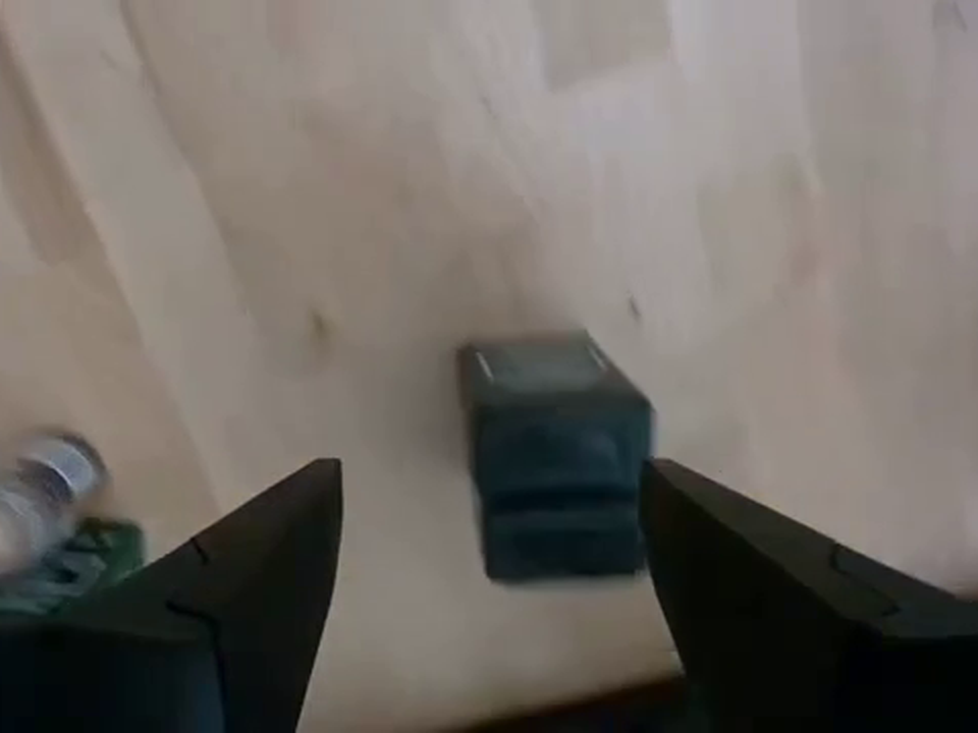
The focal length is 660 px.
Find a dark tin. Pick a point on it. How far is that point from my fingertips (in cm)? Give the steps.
Where the fingertips would meet: at (492, 482), depth ≈ 10.9 cm
Dark tin: at (555, 457), depth ≈ 20.5 cm
Forward = object depth - fingertip depth = 20.5 - 10.9 = 9.6 cm
Right of the fingertips ≈ 2.9 cm
Down from the fingertips ≈ 0.8 cm
Total distance = sqrt(forward^2 + right^2 + down^2) = sqrt(9.6^2 + 2.9^2 + 0.8^2) = 10.1 cm
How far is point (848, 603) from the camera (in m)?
0.061
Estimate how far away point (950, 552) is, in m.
0.312
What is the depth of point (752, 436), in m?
0.293
